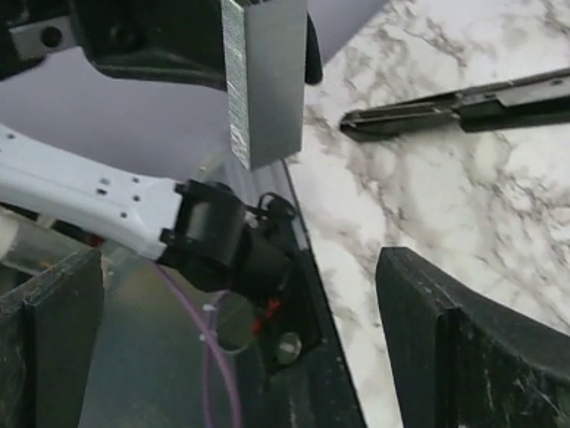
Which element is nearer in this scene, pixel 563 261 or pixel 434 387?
pixel 434 387

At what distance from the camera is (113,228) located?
0.492 meters

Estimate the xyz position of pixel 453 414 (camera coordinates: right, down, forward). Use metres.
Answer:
(0.028, 0.033, 0.097)

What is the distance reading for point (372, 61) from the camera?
25.90 inches

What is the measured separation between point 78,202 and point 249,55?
0.416 m

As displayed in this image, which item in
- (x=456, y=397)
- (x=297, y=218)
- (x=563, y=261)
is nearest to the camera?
(x=456, y=397)

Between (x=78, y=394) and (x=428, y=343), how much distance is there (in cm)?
7.5

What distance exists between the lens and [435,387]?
105 mm

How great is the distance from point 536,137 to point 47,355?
1.421ft

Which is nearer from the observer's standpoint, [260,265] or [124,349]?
[260,265]

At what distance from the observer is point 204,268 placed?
52.2cm

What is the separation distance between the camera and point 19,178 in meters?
0.463

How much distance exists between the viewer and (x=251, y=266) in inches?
21.92

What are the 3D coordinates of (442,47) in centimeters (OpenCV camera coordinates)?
(15.9, -16.8, 57.9)

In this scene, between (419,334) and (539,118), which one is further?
(539,118)

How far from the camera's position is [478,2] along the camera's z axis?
22.43 inches

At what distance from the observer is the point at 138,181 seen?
507mm

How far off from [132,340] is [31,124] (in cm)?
31.9

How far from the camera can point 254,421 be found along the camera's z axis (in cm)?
54.7

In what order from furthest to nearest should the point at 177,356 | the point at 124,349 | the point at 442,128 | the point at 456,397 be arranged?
the point at 124,349, the point at 177,356, the point at 442,128, the point at 456,397

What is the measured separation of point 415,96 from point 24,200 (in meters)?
0.379

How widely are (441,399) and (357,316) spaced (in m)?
0.417

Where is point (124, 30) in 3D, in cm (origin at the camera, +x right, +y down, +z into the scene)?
(-4.4, -5.0, 15.5)
